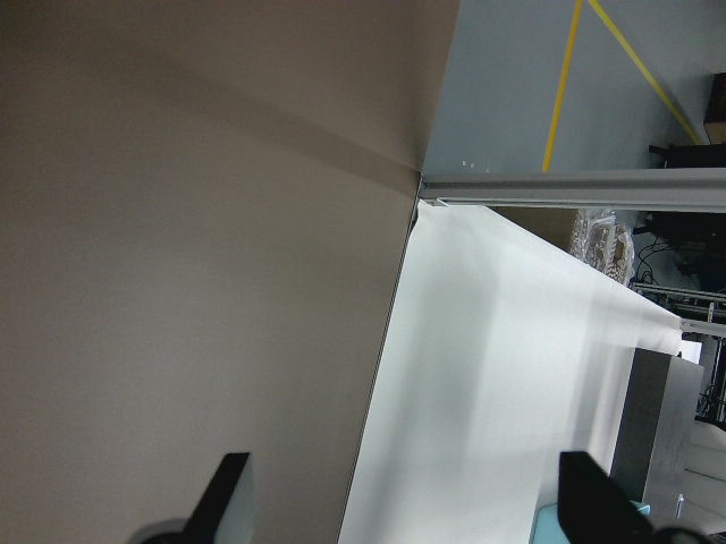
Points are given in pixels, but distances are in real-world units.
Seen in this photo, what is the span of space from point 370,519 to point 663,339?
1087mm

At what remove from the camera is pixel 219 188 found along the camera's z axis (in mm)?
456

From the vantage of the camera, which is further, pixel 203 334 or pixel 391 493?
pixel 391 493

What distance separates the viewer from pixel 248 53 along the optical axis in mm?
463

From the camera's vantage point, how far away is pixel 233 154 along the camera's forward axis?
46.2 centimetres

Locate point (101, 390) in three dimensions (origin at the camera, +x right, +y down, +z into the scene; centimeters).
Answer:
(-20.4, 9.3, 40.6)

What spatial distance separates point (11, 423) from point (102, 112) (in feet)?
0.76

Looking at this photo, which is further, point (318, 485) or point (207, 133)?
point (318, 485)

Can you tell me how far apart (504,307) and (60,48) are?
2.120 ft

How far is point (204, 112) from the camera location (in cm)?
44.1

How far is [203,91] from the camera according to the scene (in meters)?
0.44

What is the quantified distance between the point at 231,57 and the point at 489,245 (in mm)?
444

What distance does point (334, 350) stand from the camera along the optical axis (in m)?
0.56

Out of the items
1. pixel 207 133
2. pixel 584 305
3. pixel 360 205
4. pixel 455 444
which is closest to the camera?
pixel 207 133

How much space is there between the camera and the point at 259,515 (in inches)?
20.81

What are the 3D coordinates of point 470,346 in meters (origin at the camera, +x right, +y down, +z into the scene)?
(0.151, 0.109, 0.750)

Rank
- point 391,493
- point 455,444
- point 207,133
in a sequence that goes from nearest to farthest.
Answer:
1. point 207,133
2. point 391,493
3. point 455,444

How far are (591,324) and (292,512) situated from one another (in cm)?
73.4

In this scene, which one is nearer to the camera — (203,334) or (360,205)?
(203,334)

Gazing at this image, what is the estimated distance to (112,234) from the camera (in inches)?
15.75

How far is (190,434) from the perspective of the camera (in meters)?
0.46

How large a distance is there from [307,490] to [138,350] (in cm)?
25.5

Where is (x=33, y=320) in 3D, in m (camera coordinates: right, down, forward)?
(-0.233, 0.035, 0.369)
